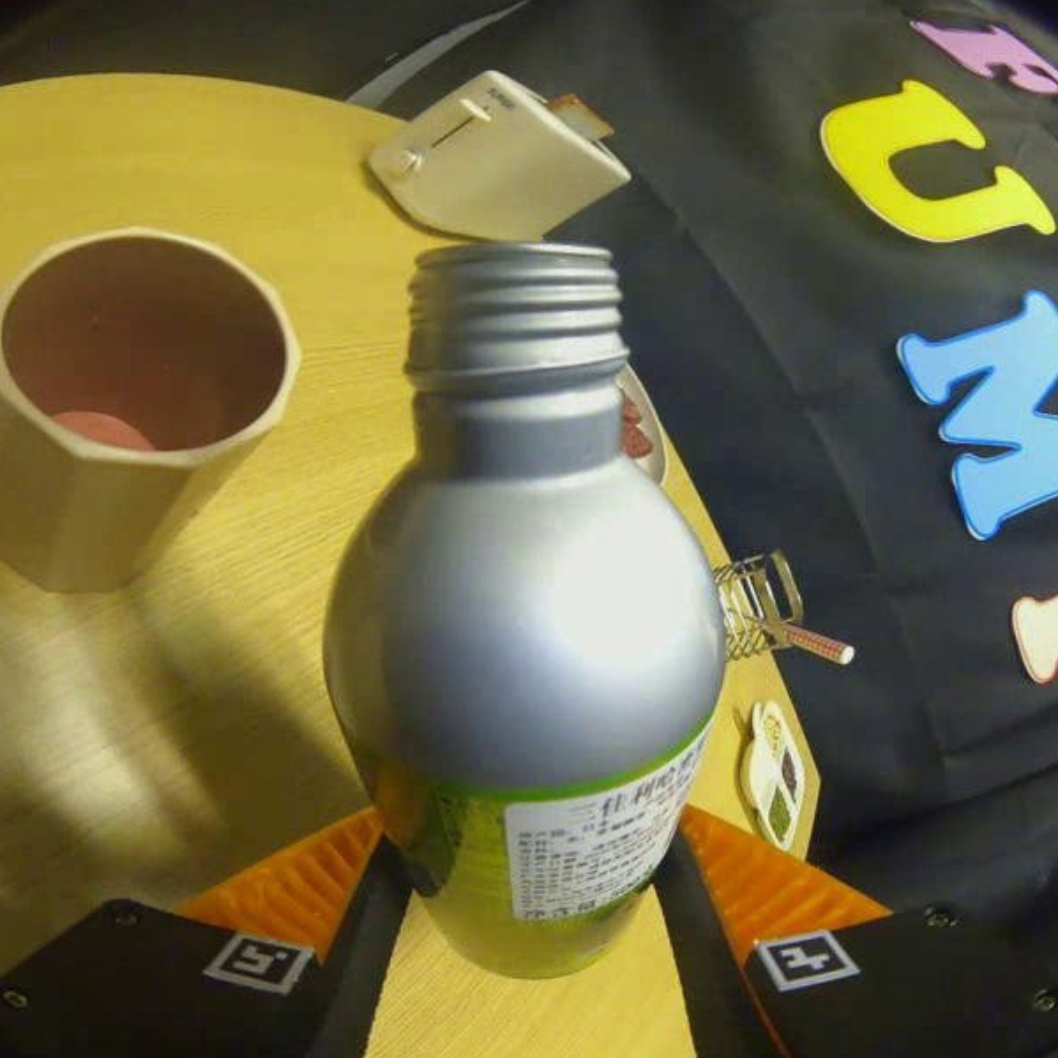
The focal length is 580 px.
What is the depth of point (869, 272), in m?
0.606
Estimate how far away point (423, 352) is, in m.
0.070
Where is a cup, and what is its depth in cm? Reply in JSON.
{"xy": [138, 371], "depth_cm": 16.2}
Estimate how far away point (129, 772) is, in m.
0.159
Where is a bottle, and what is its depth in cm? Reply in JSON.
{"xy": [521, 633], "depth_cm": 7.0}
